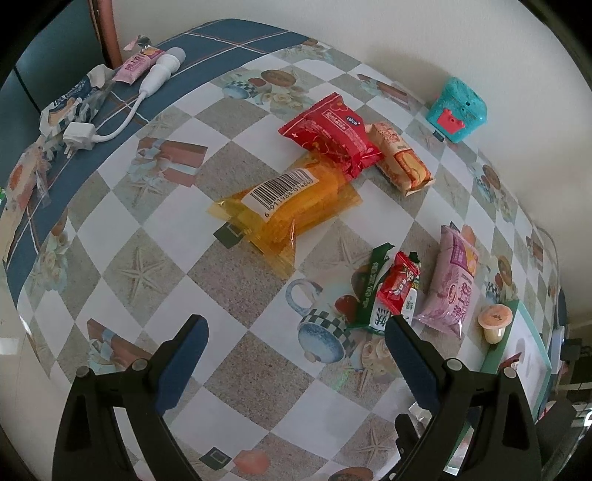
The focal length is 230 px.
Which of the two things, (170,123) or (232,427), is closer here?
(232,427)

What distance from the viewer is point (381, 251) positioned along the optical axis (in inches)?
7.12

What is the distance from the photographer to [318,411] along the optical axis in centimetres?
15.2

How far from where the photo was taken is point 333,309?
17.6 cm

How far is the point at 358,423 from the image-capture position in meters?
0.153

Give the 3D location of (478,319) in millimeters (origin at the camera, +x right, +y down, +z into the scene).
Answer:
(215, 76, 195)

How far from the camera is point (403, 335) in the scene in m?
0.087

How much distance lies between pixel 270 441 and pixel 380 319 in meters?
0.135

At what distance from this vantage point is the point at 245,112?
0.710 feet

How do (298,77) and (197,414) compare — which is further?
(298,77)

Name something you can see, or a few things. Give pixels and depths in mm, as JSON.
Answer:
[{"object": "orange packet", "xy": [288, 199], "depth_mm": 143}, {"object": "biscuit packet", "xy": [403, 160], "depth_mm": 187}, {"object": "green packet", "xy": [370, 292], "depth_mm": 170}, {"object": "teal box", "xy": [457, 108], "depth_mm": 214}, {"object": "small red packet", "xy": [399, 281], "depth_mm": 147}, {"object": "pink roll packet", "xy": [451, 285], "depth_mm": 164}]

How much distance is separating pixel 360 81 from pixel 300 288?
330mm

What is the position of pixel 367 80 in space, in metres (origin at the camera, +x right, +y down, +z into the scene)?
(0.117, -0.282, 0.277)

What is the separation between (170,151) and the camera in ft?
0.624

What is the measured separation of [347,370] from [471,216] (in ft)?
0.823

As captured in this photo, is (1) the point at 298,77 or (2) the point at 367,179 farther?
(1) the point at 298,77

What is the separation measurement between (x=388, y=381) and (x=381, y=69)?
18.79 inches

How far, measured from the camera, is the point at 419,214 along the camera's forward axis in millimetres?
216
